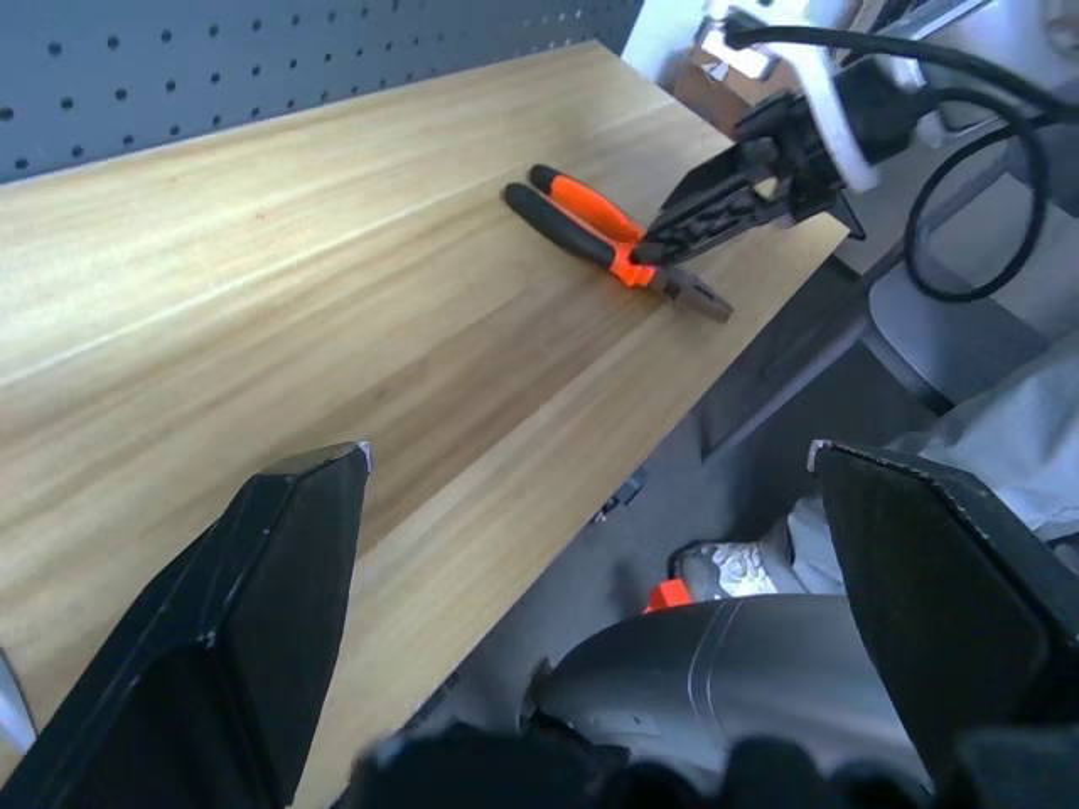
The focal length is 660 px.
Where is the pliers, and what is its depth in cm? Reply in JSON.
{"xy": [570, 211], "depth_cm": 43.0}
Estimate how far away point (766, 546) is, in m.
0.97
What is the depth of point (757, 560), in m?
0.97
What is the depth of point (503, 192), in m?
0.42
